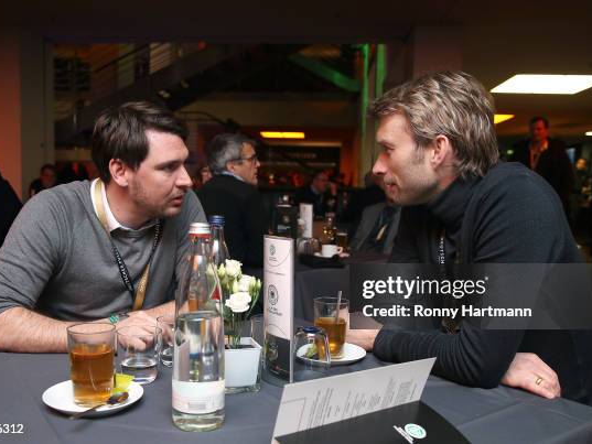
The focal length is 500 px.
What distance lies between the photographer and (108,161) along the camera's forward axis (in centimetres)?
158

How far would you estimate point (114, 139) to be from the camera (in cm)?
155

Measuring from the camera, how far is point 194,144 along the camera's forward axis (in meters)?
13.5

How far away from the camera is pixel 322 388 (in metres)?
0.71

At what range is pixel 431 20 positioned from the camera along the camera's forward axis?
569cm

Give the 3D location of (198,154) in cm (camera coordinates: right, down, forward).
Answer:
(-267, -185, 1368)

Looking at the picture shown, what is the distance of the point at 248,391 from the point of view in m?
0.95

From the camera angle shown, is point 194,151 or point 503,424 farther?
point 194,151

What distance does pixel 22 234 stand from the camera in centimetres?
136

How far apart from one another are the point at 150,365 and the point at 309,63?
524 inches

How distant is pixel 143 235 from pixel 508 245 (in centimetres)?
109

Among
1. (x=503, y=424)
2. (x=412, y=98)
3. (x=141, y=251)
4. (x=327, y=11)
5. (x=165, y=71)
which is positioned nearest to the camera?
(x=503, y=424)

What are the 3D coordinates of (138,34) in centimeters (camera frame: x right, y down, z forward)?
(-204, -242, 641)

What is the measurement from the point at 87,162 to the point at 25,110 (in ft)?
16.7

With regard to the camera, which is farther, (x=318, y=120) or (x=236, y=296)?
(x=318, y=120)

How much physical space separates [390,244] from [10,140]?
17.1ft

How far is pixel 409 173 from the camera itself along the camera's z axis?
4.61 ft

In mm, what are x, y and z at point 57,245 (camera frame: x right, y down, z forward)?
(-684, 67, 1422)

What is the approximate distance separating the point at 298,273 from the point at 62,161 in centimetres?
959

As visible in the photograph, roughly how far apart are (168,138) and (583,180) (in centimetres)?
1437

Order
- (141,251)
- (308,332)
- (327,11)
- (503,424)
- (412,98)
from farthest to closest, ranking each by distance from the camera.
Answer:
(327,11)
(141,251)
(412,98)
(308,332)
(503,424)

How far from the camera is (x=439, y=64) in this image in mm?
5739

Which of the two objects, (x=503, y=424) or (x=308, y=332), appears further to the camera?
(x=308, y=332)
